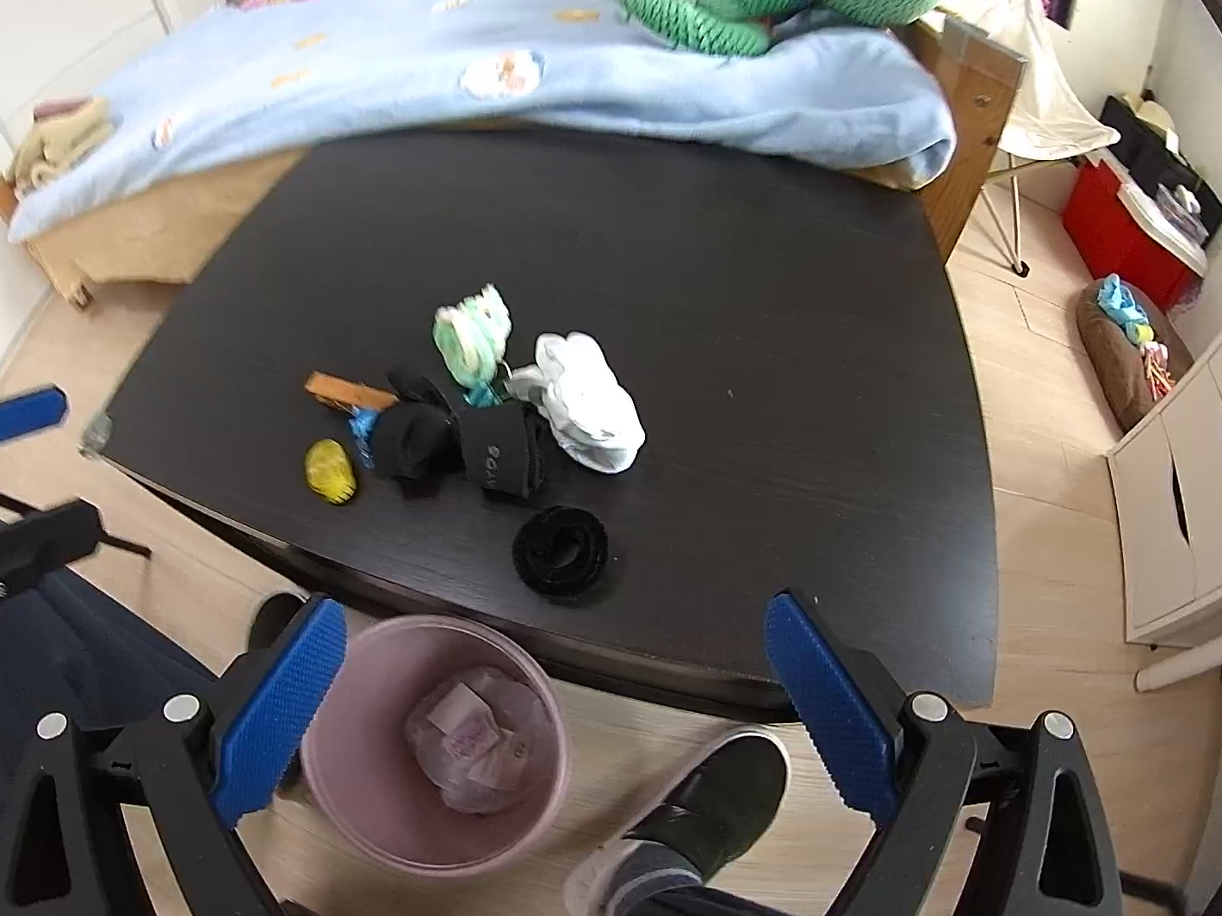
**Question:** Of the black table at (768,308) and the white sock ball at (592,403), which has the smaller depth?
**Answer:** The white sock ball.

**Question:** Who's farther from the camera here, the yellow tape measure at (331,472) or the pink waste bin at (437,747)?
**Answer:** The pink waste bin.

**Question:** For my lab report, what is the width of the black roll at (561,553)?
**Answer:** 3.9 cm.

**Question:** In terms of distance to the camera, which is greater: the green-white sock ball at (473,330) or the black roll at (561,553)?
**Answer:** The green-white sock ball.

